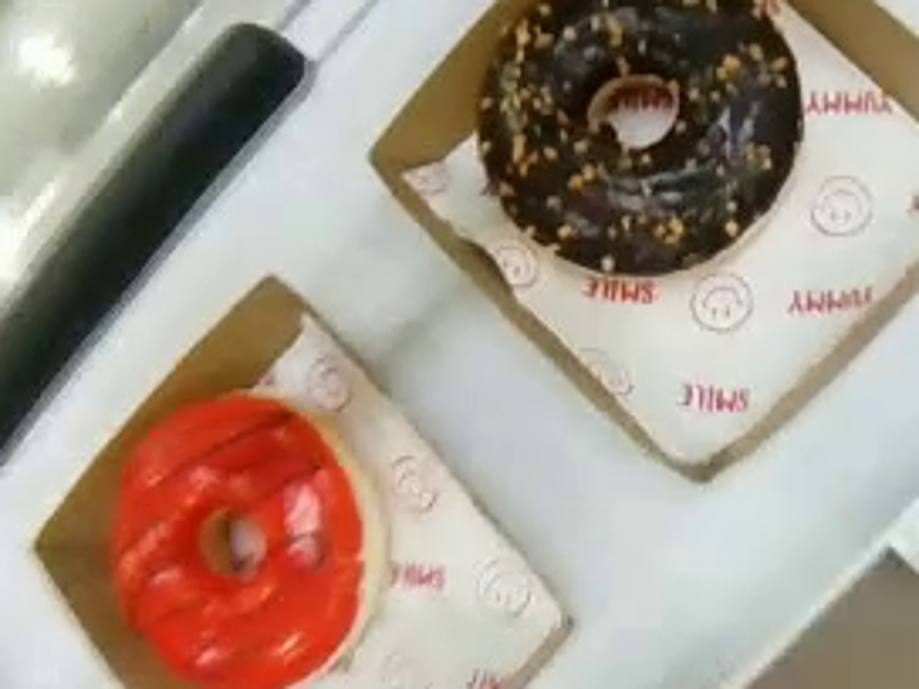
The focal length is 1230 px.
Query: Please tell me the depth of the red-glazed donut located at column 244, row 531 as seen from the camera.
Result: Somewhere near 36.1 cm.
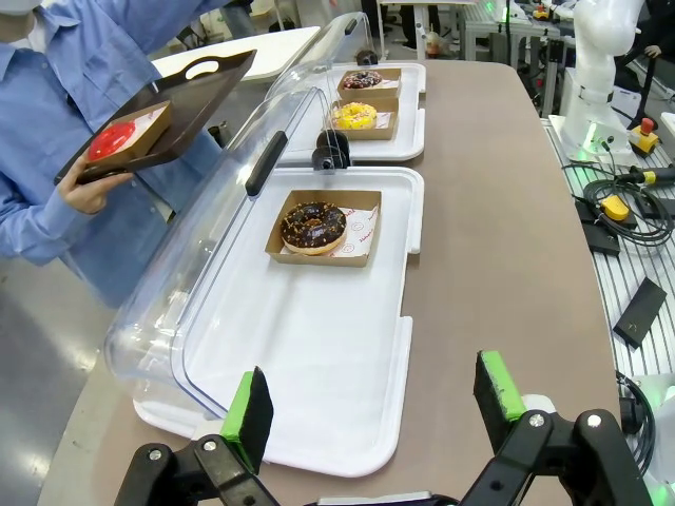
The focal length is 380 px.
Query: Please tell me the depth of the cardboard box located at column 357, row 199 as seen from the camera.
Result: Somewhere near 56.5 cm.
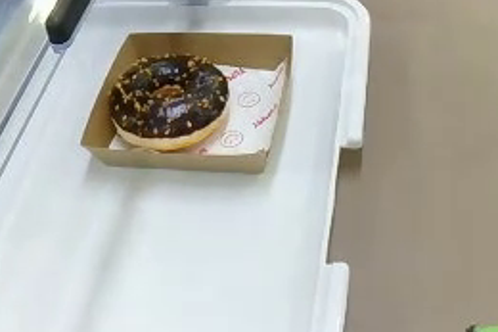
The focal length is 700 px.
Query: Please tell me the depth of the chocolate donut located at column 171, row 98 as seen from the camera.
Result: Somewhere near 52.5 cm.
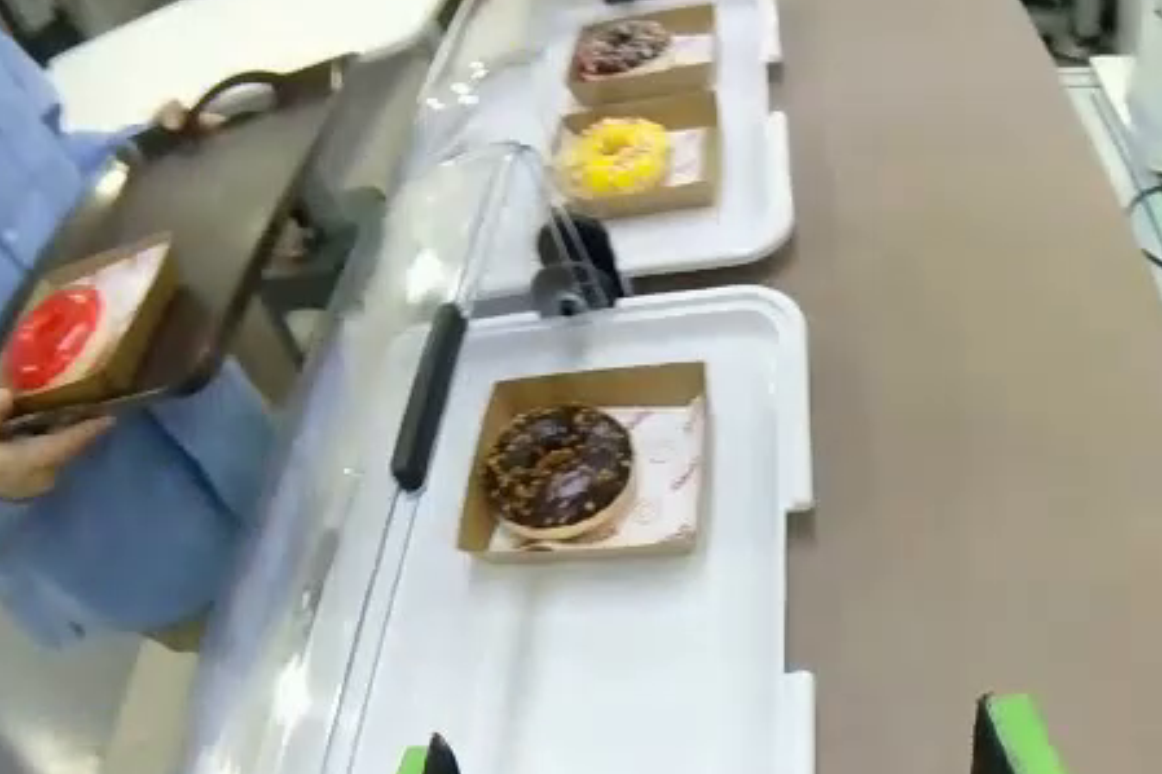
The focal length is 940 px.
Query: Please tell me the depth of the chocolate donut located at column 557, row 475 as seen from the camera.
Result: Somewhere near 53.8 cm.
